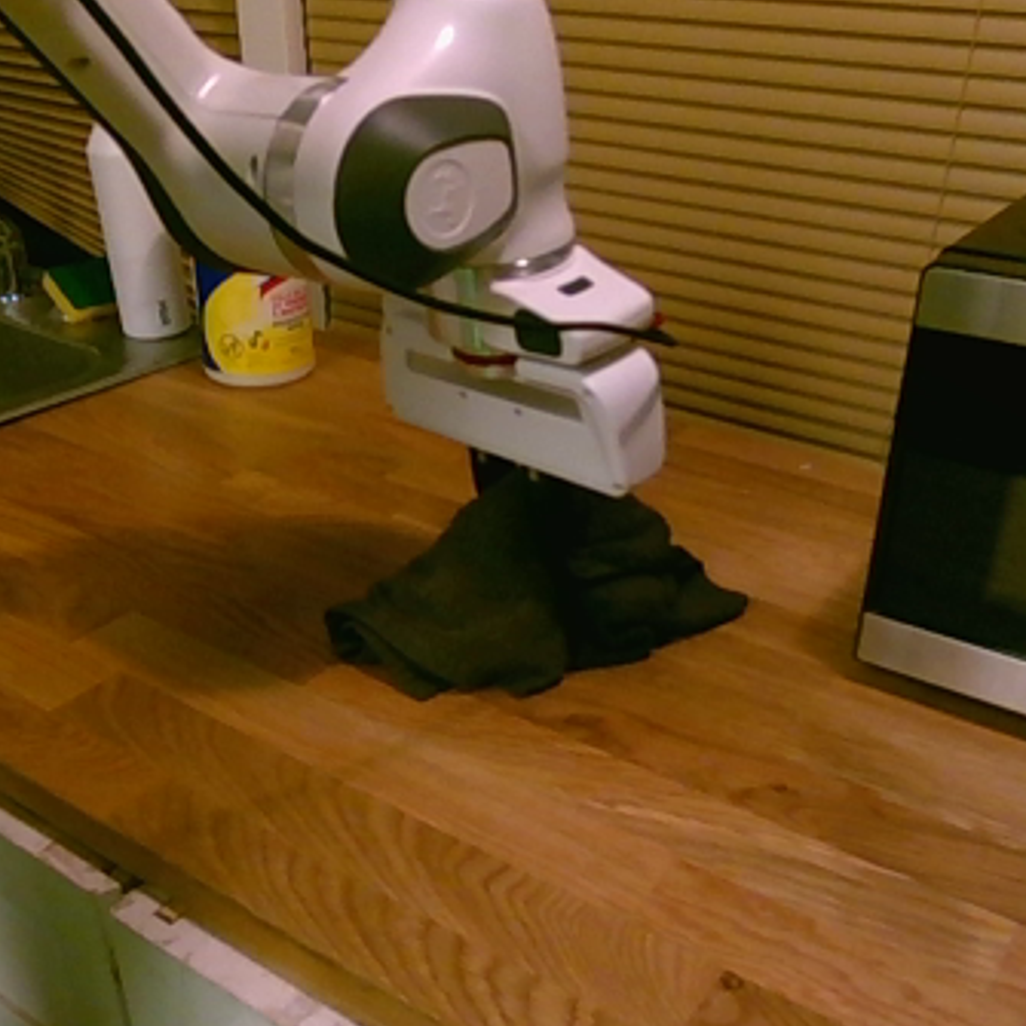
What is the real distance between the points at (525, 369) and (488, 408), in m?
0.059
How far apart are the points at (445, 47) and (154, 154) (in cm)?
14.6
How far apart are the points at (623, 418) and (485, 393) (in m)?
0.100
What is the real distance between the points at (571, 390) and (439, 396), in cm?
11.0
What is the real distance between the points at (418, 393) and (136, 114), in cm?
23.8
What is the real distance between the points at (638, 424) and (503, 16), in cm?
20.4
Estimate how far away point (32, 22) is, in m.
0.499
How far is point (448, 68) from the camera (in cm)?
54.8
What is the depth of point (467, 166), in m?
0.544
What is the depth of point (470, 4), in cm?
55.3
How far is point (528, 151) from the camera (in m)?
0.593
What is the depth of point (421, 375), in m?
0.728
